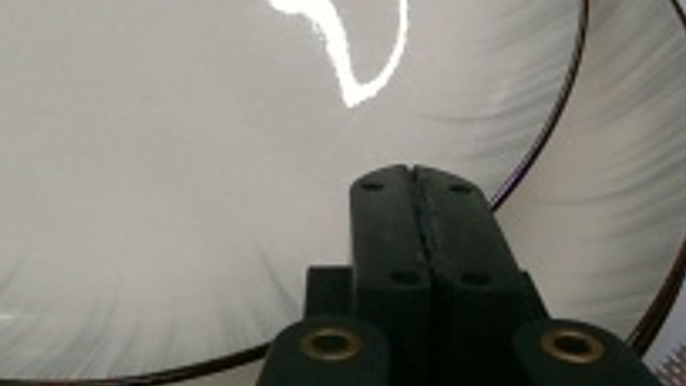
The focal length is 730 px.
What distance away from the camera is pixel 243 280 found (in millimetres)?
142

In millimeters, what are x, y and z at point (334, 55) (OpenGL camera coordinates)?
(-2, 34, -182)

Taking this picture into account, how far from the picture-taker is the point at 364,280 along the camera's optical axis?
7.8 centimetres

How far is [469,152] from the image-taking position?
5.98 inches

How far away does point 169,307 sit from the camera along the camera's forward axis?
14.0 centimetres

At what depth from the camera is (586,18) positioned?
0.146 m

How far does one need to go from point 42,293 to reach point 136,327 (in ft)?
0.075

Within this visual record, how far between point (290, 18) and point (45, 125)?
6.7 cm

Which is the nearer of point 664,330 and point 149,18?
point 664,330

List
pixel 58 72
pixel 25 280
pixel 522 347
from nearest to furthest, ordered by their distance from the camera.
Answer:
pixel 522 347 < pixel 25 280 < pixel 58 72

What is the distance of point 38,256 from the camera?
0.504ft

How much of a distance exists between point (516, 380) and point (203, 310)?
8.1 cm

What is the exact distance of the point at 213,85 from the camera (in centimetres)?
17.9

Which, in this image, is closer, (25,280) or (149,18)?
(25,280)

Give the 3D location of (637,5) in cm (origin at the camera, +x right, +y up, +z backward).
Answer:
(5.7, 3.6, -14.0)

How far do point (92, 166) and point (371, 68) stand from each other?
70mm

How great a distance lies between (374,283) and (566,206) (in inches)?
2.47

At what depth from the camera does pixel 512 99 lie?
0.153 meters

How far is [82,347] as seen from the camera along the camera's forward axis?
0.426 feet

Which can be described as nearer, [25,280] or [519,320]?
[519,320]

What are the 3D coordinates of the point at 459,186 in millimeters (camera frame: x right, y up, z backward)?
(16, 1, -98)

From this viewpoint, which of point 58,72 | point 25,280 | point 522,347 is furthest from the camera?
point 58,72

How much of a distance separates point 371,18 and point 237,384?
0.104 meters
